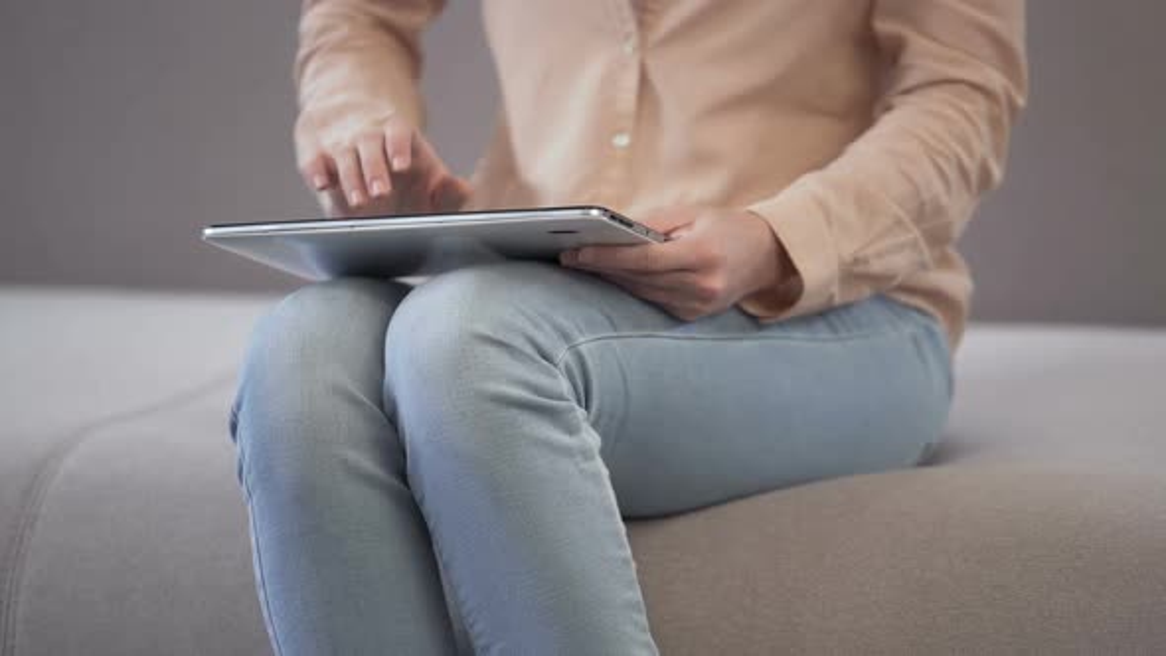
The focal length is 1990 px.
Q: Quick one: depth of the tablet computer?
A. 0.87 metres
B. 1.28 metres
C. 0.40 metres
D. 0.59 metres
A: B
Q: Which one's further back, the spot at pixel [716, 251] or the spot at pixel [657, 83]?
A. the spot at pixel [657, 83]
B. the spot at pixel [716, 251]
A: A
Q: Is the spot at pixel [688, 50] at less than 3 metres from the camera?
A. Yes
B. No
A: A
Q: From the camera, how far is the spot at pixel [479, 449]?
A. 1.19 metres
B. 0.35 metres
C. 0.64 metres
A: A
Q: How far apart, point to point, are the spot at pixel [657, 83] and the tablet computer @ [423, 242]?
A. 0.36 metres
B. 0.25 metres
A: A
